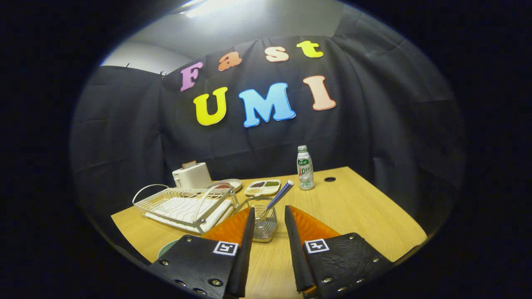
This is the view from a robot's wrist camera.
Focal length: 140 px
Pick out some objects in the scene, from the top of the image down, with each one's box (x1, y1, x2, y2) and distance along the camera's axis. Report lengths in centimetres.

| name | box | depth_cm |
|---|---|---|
| colorful foam letter | [264, 47, 289, 62] | 74.4 |
| colorful foam letter | [218, 51, 242, 71] | 79.6 |
| colorful foam letter | [180, 62, 203, 91] | 85.2 |
| colorful foam letter | [303, 76, 336, 110] | 74.6 |
| colorful foam letter | [239, 83, 296, 127] | 79.2 |
| colorful foam letter | [193, 87, 228, 126] | 88.6 |
| white plastic bottle | [297, 145, 315, 190] | 48.4 |
| white toaster | [172, 162, 212, 189] | 65.2 |
| round plate | [205, 179, 242, 192] | 70.0 |
| divided white plate | [244, 179, 281, 196] | 56.0 |

